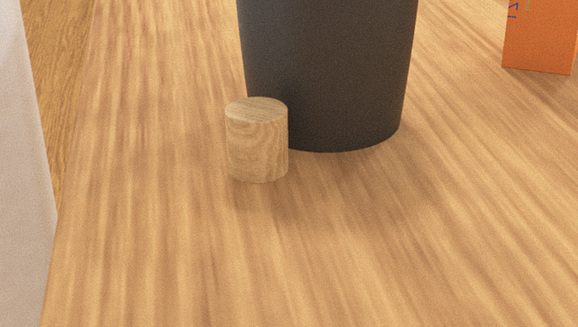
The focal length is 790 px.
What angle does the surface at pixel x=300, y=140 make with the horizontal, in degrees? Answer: 84
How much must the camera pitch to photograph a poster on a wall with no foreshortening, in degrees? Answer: 28
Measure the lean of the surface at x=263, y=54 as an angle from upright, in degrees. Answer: 4
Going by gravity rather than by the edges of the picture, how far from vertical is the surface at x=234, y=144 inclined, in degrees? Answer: 0
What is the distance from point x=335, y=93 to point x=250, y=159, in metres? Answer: 0.065
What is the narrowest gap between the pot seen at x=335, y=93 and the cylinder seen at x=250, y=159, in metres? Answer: 0.011
